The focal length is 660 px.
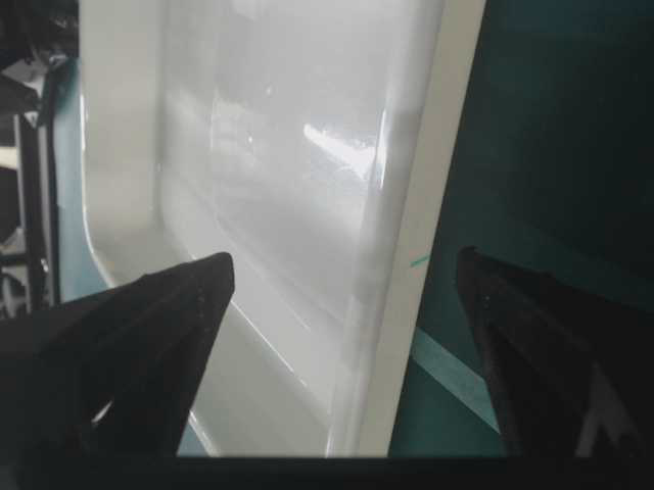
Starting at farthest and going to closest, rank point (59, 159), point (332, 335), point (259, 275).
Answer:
point (59, 159), point (259, 275), point (332, 335)

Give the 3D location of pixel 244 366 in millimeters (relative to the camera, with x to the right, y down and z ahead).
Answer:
(-34, 48, 285)

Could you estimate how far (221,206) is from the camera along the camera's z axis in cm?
31.6

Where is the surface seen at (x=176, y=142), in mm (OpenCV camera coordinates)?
(-79, -60, 358)

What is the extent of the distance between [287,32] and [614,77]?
0.14 meters

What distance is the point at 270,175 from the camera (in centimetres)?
26.9

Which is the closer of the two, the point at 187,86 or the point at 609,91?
the point at 609,91

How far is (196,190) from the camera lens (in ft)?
1.11

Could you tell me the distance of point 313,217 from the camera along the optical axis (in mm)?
245

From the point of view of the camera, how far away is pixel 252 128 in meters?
0.28

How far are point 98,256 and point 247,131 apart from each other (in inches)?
5.74

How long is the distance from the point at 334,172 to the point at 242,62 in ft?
0.27

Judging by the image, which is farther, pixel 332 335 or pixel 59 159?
pixel 59 159

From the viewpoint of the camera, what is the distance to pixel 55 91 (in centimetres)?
58.7

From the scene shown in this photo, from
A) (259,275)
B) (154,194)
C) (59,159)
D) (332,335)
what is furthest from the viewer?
(59,159)

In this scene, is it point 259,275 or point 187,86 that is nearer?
point 259,275

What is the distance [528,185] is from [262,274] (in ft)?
0.49

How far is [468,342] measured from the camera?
0.18 metres

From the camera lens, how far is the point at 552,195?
6.02 inches

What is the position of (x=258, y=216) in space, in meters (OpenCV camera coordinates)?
(-0.028, -0.016, 0.283)

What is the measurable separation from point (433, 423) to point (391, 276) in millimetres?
62

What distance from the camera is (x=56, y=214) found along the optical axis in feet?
2.18

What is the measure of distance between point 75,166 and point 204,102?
301mm
